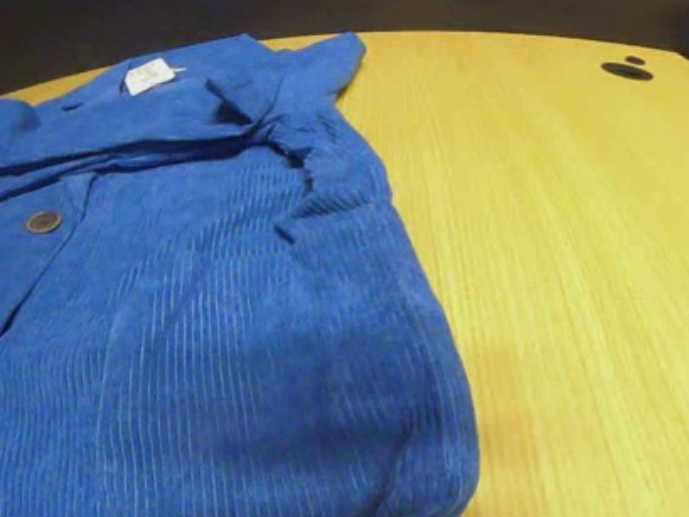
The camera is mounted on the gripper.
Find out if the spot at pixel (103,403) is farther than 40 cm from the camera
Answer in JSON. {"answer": false}
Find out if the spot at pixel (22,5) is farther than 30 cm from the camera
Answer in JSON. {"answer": true}
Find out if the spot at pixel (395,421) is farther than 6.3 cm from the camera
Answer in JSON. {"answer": true}
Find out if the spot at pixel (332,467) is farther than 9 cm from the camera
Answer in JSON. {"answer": true}
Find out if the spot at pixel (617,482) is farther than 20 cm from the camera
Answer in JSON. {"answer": false}
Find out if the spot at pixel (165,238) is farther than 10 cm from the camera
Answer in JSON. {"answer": true}
